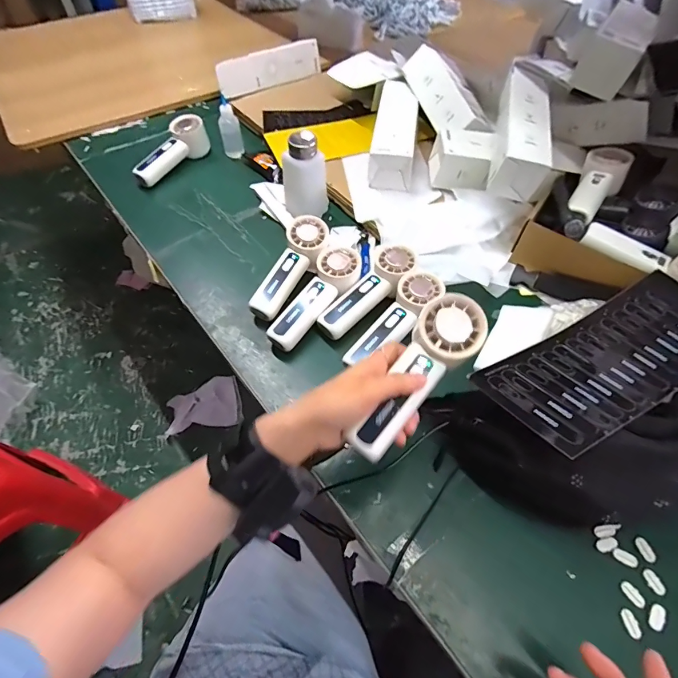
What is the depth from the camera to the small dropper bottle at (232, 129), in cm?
71.0
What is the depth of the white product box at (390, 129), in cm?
67.5
